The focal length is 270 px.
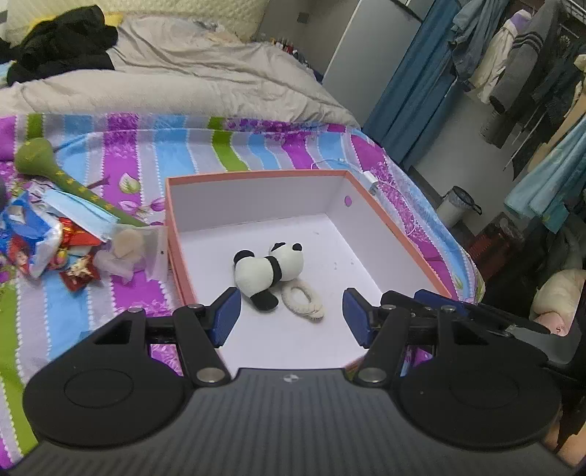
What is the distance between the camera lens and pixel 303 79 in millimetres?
1016

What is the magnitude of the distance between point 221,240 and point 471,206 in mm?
2014

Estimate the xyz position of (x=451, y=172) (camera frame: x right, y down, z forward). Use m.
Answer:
(1.339, -0.487, 2.008)

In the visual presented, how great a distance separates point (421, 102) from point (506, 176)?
36.03 inches

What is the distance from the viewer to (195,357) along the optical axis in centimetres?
6.7

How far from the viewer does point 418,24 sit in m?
1.613

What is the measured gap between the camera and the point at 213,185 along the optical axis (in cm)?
39.4

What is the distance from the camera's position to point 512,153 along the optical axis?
1481 millimetres

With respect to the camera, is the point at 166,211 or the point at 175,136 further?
the point at 175,136

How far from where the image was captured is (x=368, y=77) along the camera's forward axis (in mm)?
1915

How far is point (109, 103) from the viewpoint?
479mm

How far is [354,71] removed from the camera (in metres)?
1.811

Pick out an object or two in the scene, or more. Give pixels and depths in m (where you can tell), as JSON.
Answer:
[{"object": "striped purple-blue bedspread", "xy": [110, 147], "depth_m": 0.479}, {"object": "orange-rimmed box", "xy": [256, 175], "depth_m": 0.422}, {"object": "small panda plush", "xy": [269, 272], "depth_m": 0.381}, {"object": "cream fabric ring", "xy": [301, 298]}, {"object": "green plush stick", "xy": [55, 171]}]

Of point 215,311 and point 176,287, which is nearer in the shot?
point 215,311

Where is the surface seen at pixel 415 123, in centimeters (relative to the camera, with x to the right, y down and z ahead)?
(102.5, -89.3, 200.2)

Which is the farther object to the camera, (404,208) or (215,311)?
(404,208)

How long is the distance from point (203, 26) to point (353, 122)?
820 mm

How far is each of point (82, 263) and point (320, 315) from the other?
0.360 meters
